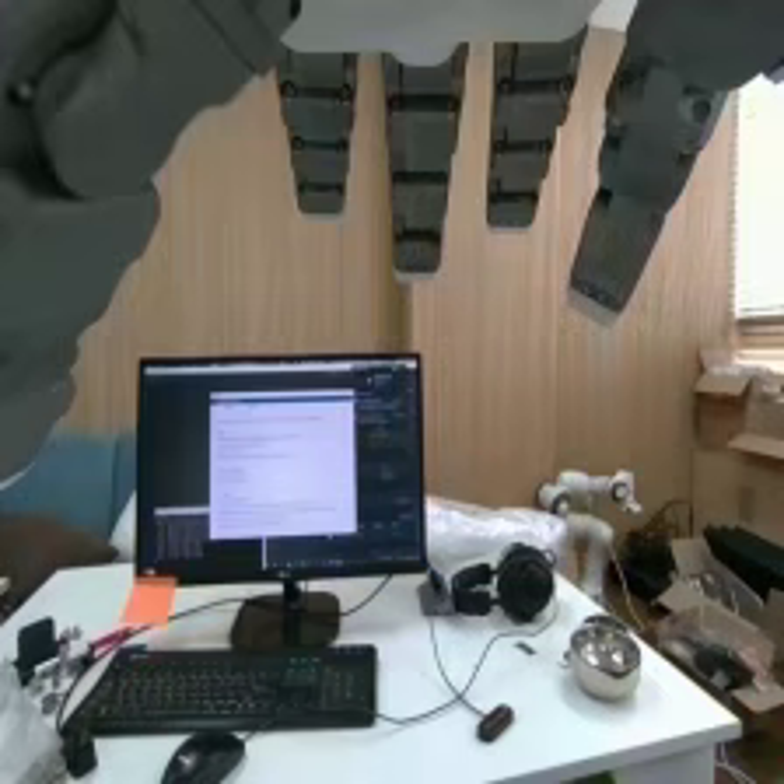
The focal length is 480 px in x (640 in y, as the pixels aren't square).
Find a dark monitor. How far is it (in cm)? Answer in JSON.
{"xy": [288, 470], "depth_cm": 92.6}
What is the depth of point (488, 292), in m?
2.700
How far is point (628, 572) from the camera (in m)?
2.929
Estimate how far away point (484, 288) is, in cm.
269.5
